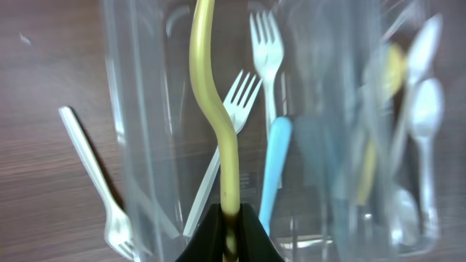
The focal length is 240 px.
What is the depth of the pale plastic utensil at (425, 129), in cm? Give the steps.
Physical span ≈ 15.5 cm
Endpoints: (422, 216), (427, 79)
Span in pixels = √((427 − 422)² + (216 − 79)²) = 137 px
Depth = focal length × physical span / span in pixels = 240 × 15.5 / 137 = 27.2 cm
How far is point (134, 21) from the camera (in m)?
0.233
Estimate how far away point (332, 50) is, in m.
0.249
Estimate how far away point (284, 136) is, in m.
0.248
